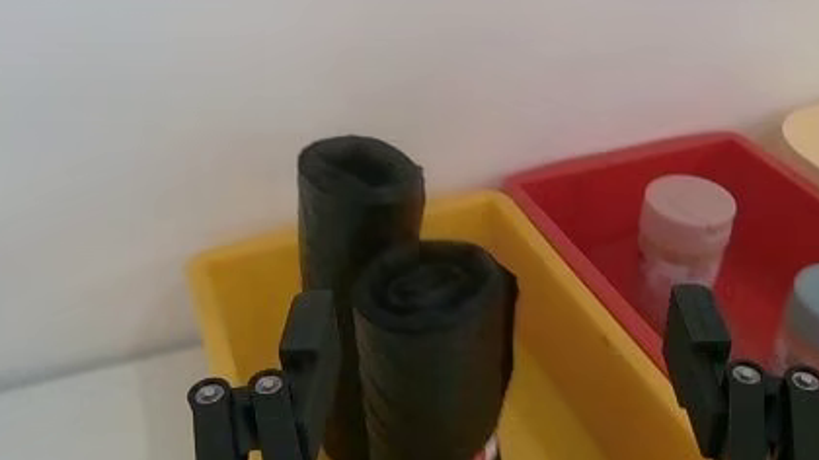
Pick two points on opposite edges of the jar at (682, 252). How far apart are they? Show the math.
Real span ~ 4.6 cm
Edge pixels: (640, 242), (720, 262)
Span in the image = sqrt((720 - 640)**2 + (262 - 242)**2) = 82 px
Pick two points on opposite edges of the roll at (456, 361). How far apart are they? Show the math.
Real span ~ 4.8 cm
Edge pixels: (361, 372), (511, 355)
Span in the image = sqrt((511 - 361)**2 + (372 - 355)**2) = 151 px
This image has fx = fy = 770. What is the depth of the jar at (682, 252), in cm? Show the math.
Distance = focal length * real span / span in the image = 770 * 4.6 / 82 = 43.2 cm
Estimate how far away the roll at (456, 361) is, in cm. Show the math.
Distance = focal length * real span / span in the image = 770 * 4.8 / 151 = 24.5 cm
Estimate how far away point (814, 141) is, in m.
0.566
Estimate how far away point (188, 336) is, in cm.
43.1
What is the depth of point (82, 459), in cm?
36.8
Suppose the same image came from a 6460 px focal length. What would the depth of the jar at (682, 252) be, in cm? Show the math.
Distance = focal length * real span / span in the image = 6460 * 4.6 / 82 = 362.4 cm
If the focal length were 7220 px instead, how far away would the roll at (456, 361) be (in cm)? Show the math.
Distance = focal length * real span / span in the image = 7220 * 4.8 / 151 = 229.5 cm
